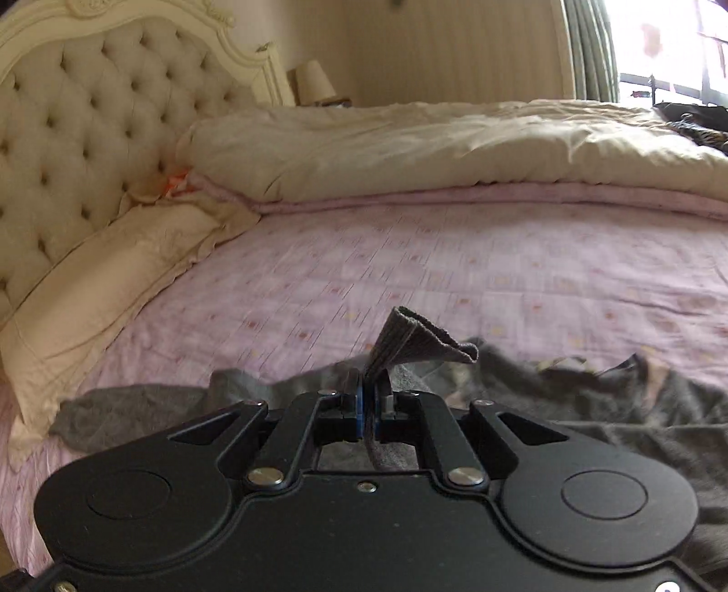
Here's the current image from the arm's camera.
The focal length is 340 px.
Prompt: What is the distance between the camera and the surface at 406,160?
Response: About 0.589 m

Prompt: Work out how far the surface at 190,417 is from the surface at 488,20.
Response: About 2.190 m

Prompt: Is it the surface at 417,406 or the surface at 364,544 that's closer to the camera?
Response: The surface at 364,544

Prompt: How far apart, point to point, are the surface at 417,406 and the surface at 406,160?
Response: About 0.572 m

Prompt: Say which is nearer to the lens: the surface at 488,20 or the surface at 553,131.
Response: The surface at 553,131

